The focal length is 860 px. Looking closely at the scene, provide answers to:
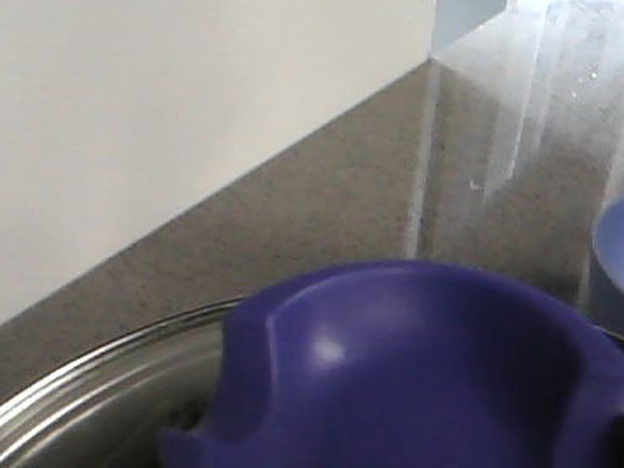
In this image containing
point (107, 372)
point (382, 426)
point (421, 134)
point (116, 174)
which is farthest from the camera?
point (421, 134)

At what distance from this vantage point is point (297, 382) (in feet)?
0.380

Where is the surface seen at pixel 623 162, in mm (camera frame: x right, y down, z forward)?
(226, -52, 610)

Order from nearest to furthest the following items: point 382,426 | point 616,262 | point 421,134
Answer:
1. point 382,426
2. point 616,262
3. point 421,134

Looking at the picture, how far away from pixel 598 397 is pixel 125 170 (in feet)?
1.287

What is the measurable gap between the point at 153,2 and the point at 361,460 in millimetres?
379

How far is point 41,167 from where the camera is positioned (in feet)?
1.386

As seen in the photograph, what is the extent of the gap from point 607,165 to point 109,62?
0.353 m

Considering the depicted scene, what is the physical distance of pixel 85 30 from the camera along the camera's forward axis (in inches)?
16.39

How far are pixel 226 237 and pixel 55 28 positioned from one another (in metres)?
0.150

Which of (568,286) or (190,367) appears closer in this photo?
(190,367)

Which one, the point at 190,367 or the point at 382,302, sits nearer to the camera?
the point at 382,302

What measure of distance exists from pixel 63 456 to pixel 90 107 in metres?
0.360

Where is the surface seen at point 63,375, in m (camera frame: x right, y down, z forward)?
(-0.050, 0.029, 0.185)

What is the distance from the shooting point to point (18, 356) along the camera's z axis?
41.0 centimetres

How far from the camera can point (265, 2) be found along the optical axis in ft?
1.742

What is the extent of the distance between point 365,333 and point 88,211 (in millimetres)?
357

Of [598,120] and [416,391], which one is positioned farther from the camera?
[598,120]

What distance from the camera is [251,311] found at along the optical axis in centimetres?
12.0

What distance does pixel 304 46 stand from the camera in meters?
0.585

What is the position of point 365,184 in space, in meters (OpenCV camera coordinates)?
(0.035, -0.032, 0.559)

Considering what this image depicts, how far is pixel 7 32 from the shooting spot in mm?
381

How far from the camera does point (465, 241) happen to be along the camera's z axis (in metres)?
0.511
